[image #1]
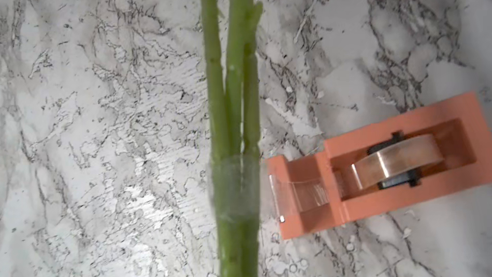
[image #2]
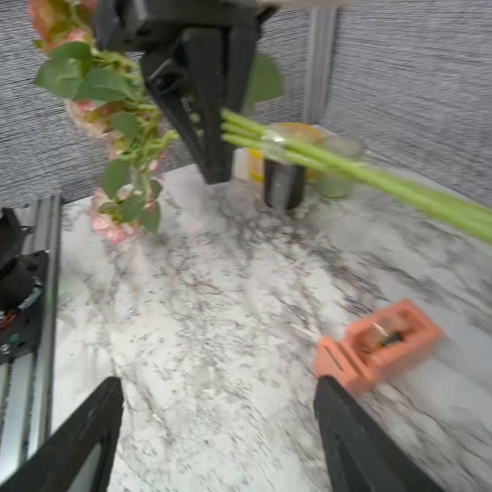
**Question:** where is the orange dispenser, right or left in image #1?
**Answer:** right

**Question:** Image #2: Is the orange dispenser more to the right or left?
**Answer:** right

